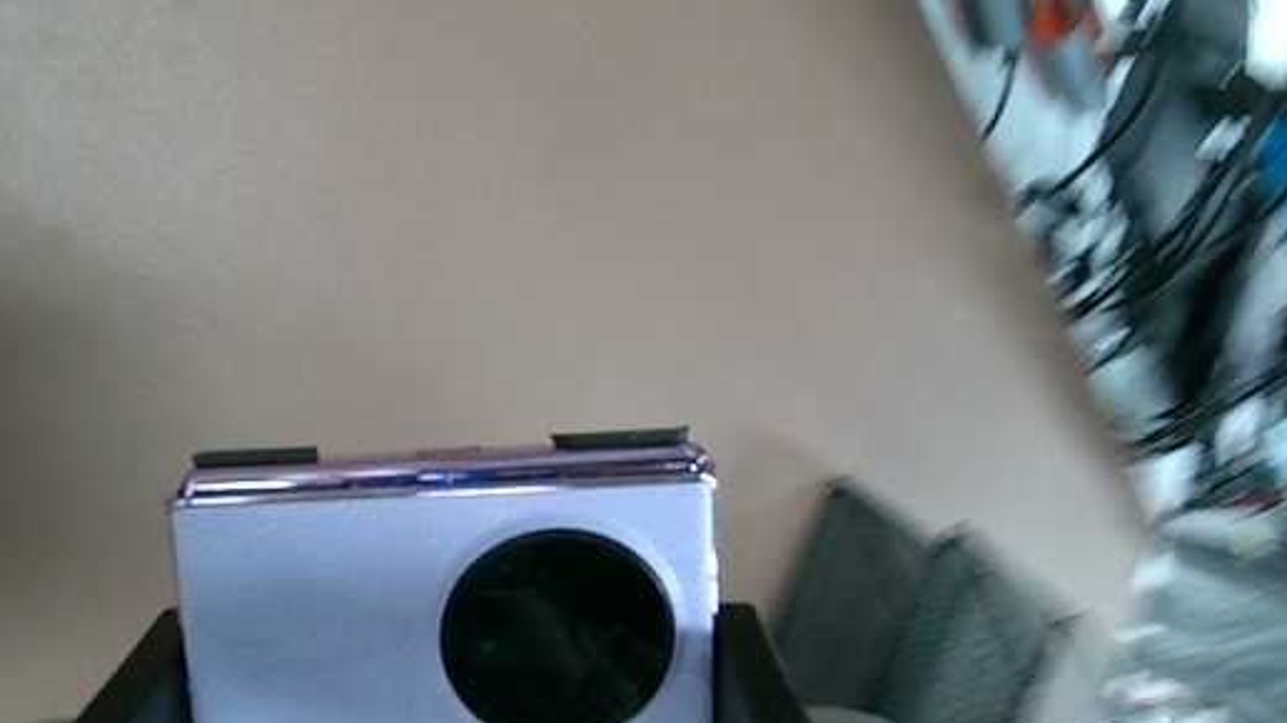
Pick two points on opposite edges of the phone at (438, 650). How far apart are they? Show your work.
True size ≈ 7.4 cm
Edge pixels: (187, 657), (713, 643)
Apparent size = √((713 − 187)² + (657 − 643)²) = 526 px
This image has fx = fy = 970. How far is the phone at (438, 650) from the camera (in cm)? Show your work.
Distance = focal length × true size ÷ apparent size = 970 × 7.4 ÷ 526 = 13.6 cm
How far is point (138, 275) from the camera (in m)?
0.250
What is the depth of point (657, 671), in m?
0.136
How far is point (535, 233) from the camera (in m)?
0.339
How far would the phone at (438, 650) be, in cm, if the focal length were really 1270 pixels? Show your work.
Distance = focal length × true size ÷ apparent size = 1270 × 7.4 ÷ 526 = 17.9 cm
